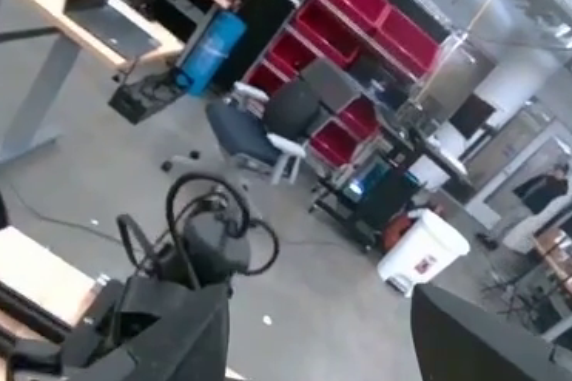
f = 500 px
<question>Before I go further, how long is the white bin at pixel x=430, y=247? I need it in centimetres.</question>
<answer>~62.6 centimetres.</answer>
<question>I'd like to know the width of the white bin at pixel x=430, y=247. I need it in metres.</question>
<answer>~0.387 metres.</answer>
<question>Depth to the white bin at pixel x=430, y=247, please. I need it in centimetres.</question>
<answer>~374.7 centimetres.</answer>
